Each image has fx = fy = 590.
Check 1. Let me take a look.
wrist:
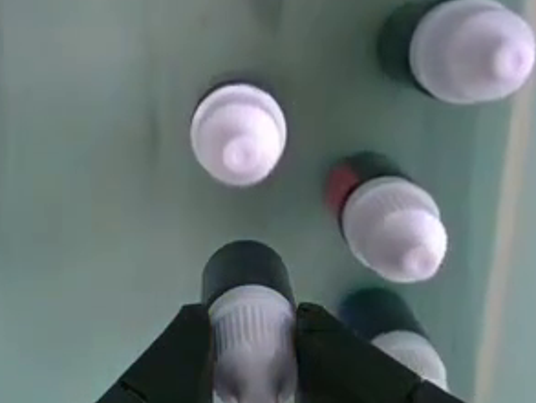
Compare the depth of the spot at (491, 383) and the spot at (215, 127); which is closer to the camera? The spot at (215, 127)
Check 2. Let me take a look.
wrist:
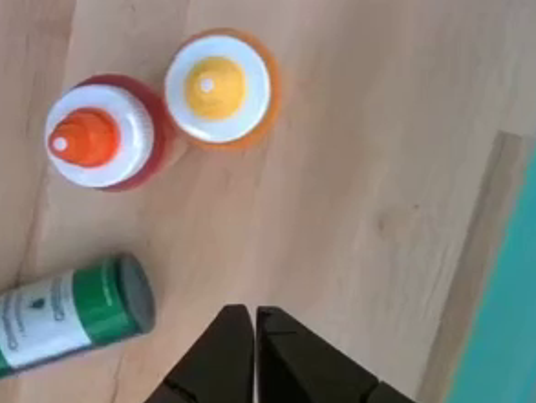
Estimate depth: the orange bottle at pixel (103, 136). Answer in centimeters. 14.9 cm
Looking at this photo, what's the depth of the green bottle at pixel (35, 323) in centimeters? 22.7 cm
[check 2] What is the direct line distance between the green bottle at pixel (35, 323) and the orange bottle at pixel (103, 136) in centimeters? 11.4 cm
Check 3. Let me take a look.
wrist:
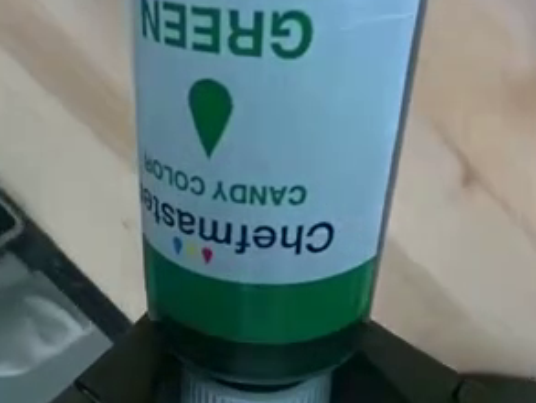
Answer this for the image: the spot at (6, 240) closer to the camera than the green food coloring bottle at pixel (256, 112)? No
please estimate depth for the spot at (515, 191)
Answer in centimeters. 26.0 cm
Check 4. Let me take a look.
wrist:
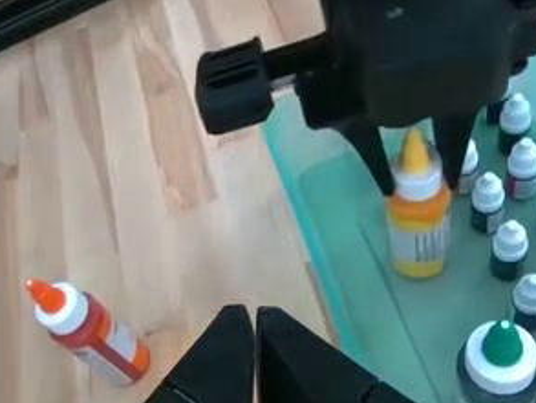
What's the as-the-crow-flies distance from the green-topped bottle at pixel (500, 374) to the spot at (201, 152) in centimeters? 31.2 cm
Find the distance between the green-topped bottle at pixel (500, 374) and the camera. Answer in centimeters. 24.7 cm
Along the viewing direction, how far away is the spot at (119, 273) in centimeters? 44.8 cm
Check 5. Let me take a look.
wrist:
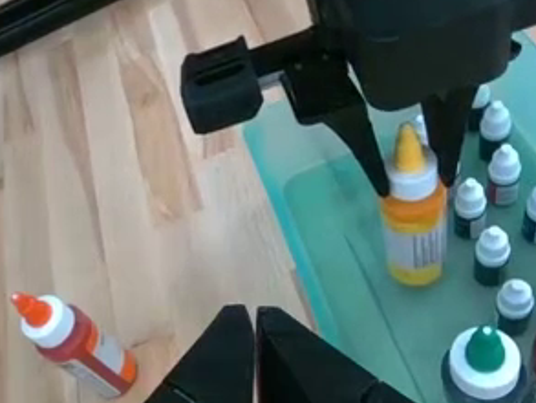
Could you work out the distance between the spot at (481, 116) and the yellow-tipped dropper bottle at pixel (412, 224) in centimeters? 14.6 cm
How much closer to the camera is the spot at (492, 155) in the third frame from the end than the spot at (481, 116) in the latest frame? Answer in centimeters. 17.1 cm
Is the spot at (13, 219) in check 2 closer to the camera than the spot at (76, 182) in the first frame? No
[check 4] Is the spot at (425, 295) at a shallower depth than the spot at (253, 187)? Yes
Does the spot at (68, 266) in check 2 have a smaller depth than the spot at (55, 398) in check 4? Yes
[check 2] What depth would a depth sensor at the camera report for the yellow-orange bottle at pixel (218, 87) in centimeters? 14.6 cm
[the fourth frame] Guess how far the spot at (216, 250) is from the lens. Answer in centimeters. 43.7 cm
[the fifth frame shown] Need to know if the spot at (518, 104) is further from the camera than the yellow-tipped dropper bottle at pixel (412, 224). Yes
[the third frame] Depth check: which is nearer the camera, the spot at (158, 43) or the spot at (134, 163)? The spot at (158, 43)
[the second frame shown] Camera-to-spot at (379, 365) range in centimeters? 26.5 cm
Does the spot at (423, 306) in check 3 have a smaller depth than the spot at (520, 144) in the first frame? No
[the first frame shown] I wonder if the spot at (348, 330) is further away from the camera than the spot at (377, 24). No
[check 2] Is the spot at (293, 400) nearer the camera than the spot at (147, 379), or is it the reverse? The spot at (293, 400)
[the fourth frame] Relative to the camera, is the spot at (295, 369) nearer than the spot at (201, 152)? Yes
